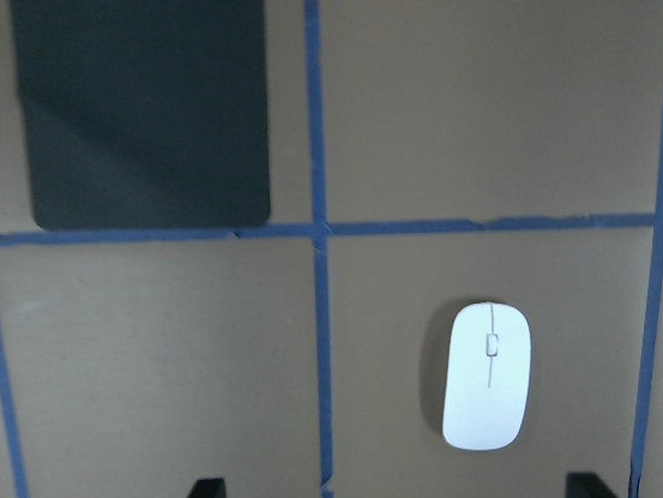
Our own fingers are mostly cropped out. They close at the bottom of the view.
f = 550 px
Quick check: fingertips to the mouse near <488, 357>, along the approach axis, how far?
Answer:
23.3 cm
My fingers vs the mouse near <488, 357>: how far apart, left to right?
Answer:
Right by 8.4 cm
